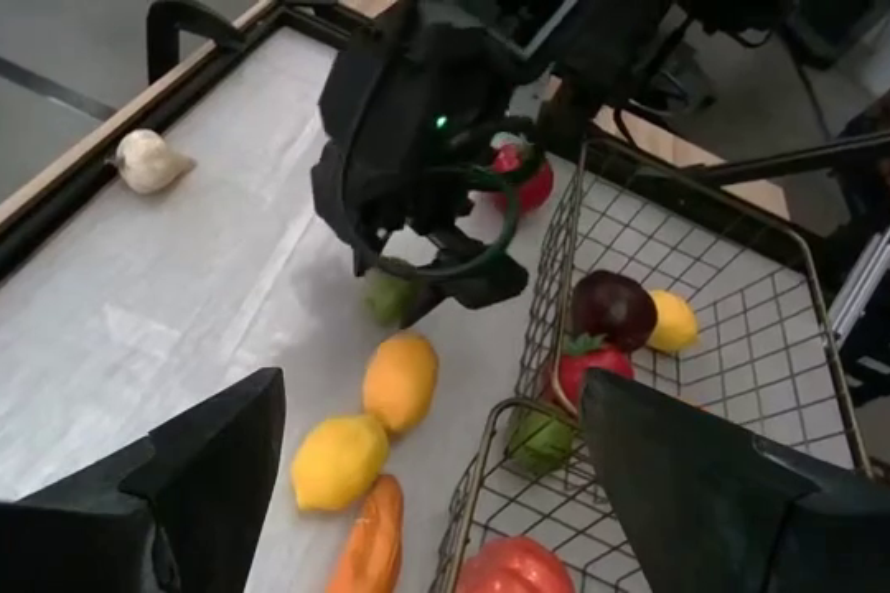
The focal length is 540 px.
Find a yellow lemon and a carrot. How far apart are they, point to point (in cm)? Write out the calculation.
Yellow lemon: pixel (341, 462), depth ≈ 32.9 cm
Carrot: pixel (370, 536), depth ≈ 32.1 cm
Difference across the image ≈ 4.6 cm
Depth difference = 32.9 - 32.1 = 0.8 cm
Straight-line distance = sqrt(difference across the image^2 + depth difference^2) = sqrt(4.6^2 + 0.8^2) = 4.7 cm
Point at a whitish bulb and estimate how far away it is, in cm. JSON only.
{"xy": [150, 160], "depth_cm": 42.9}
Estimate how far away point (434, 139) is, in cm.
26.6
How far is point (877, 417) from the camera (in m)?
1.92
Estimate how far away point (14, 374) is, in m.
0.34
